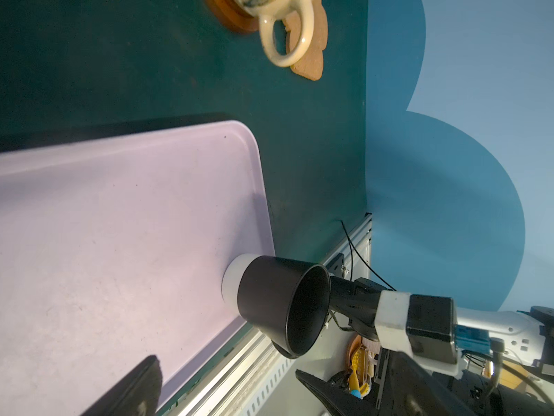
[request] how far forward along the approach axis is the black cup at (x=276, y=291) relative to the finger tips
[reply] Approximately 11.8 cm.
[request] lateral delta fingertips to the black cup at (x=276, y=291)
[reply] Right: 0.3 cm.
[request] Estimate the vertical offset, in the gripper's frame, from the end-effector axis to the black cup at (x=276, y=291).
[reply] Down: 6.5 cm.
